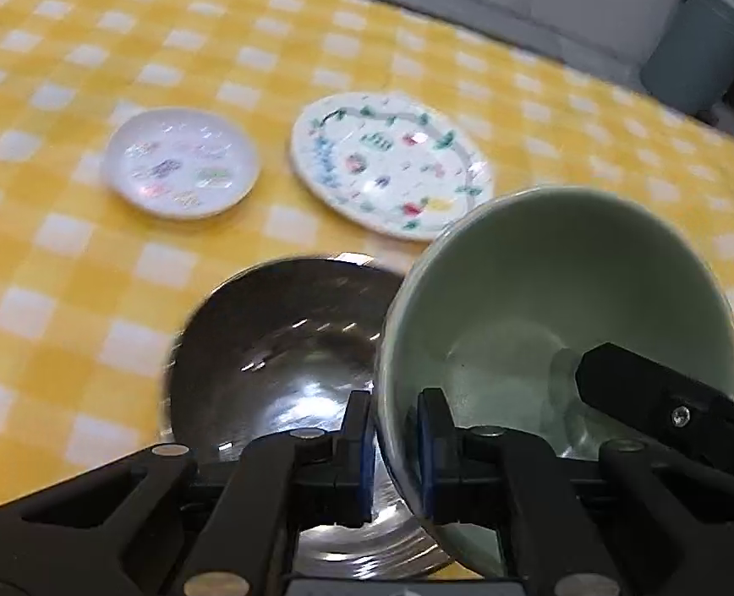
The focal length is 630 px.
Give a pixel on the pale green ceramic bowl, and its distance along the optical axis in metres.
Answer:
(558, 321), 0.178 metres

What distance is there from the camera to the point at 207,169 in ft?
1.27

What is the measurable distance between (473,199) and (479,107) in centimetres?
13.9

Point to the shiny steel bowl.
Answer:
[275,358]

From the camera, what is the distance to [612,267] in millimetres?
165

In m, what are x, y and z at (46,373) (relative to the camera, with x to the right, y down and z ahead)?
(-0.158, 0.039, 0.282)

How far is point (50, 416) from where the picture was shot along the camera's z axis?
27.1 centimetres

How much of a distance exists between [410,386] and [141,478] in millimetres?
76

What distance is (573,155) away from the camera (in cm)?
53.3

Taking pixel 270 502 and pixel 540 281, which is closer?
pixel 270 502

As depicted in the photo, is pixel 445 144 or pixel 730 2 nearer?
pixel 445 144

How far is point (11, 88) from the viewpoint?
1.259 ft

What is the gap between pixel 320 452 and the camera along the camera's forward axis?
10.1 centimetres

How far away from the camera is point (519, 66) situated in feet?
2.01

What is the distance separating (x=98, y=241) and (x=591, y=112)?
491 mm

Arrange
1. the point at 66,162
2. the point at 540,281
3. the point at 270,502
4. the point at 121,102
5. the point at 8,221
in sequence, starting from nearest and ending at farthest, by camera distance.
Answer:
the point at 270,502 → the point at 540,281 → the point at 8,221 → the point at 66,162 → the point at 121,102

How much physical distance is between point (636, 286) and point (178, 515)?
5.32 inches

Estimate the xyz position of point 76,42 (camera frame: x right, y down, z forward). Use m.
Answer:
(-0.234, -0.198, 0.434)

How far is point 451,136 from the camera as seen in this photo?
47.3 centimetres
